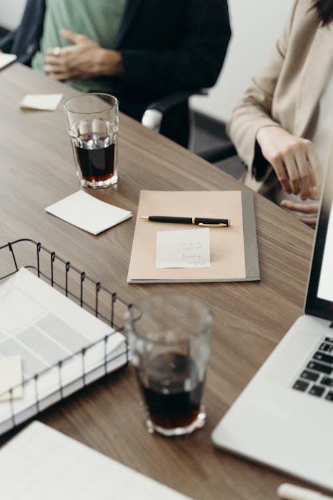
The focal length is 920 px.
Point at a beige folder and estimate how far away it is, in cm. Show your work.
Position in the image: (222, 240)
Opposite edges: (134, 239), (255, 233)
Size in pixels = √((255 − 134)² + (239 − 233)²) = 121 px
Real size ≈ 16.1 cm
Depth = focal length × real size ÷ size in pixels = 920 × 16.1 ÷ 121 = 122.4 cm
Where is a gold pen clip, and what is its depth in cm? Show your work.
Position in the image: (212, 225)
Opposite edges: (198, 225), (228, 225)
Size in pixels = 228 − 198 = 30 px
Real size ≈ 4.0 cm
Depth = focal length × real size ÷ size in pixels = 920 × 4.0 ÷ 30 = 122.7 cm
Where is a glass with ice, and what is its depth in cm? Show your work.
Position in the image: (94, 137)
Opposite edges: (90, 94), (98, 187)
Size in pixels = √((98 − 90)² + (187 − 94)²) = 93 px
Real size ≈ 13.5 cm
Depth = focal length × real size ÷ size in pixels = 920 × 13.5 ÷ 93 = 133.5 cm
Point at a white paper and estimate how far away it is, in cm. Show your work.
Position in the image: (88, 213)
Opposite edges: (46, 207), (130, 217)
Size in pixels = √((130 − 46)² + (217 − 207)²) = 85 px
Real size ≈ 11.7 cm
Depth = focal length × real size ÷ size in pixels = 920 × 11.7 ÷ 85 = 126.6 cm
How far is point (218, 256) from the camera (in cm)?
118.1
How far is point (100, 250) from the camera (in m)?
1.20
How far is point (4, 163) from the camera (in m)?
1.39
